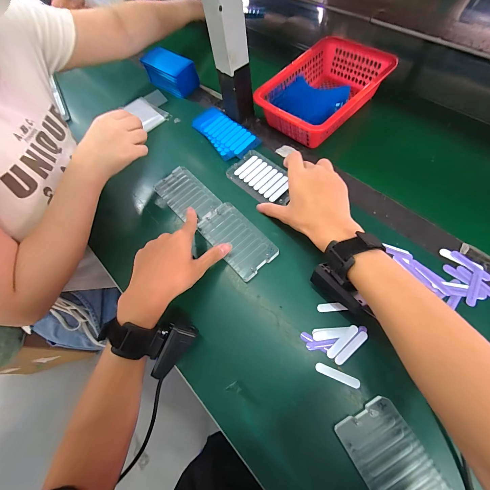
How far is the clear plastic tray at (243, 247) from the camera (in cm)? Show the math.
Edge pixels: (210, 211), (262, 267)
Physical span ≈ 11.6 cm
Span in pixels = √((262 - 210)² + (267 - 211)²) = 76 px
Focal length ≈ 250 px
Depth = focal length × physical span / span in pixels = 250 × 11.6 / 76 = 38.2 cm
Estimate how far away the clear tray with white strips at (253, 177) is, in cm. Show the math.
Edge pixels: (234, 164), (287, 203)
Physical span ≈ 11.2 cm
Span in pixels = √((287 - 234)² + (203 - 164)²) = 66 px
Depth = focal length × physical span / span in pixels = 250 × 11.2 / 66 = 42.4 cm
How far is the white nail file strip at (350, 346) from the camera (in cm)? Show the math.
Edge pixels: (366, 331), (336, 364)
Physical span ≈ 5.4 cm
Span in pixels = √((366 - 336)² + (364 - 331)²) = 45 px
Depth = focal length × physical span / span in pixels = 250 × 5.4 / 45 = 30.0 cm
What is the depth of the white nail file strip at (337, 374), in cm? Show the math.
Edge pixels: (315, 365), (360, 386)
Physical span ≈ 5.9 cm
Span in pixels = √((360 - 315)² + (386 - 365)²) = 50 px
Depth = focal length × physical span / span in pixels = 250 × 5.9 / 50 = 29.5 cm
